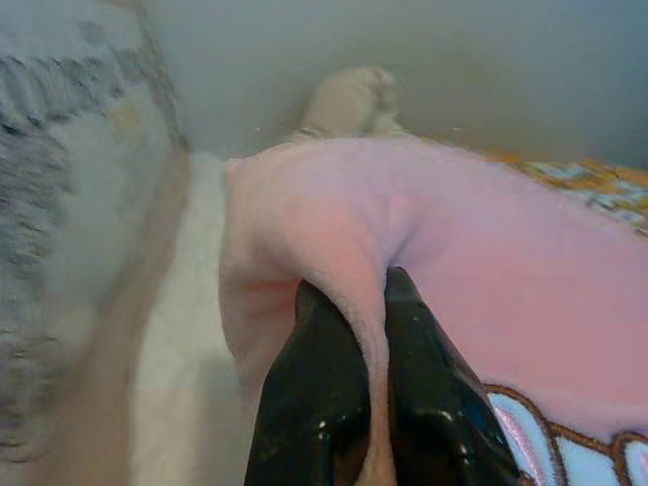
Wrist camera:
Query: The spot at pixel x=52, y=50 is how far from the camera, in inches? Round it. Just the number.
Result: 16
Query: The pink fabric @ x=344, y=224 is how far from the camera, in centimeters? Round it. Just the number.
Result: 9
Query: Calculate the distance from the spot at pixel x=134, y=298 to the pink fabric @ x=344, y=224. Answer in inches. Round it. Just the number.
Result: 19
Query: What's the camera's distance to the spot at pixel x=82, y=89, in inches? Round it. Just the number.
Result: 18
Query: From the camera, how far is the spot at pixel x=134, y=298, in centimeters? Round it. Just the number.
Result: 49
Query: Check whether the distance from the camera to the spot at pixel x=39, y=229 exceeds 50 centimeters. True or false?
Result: false
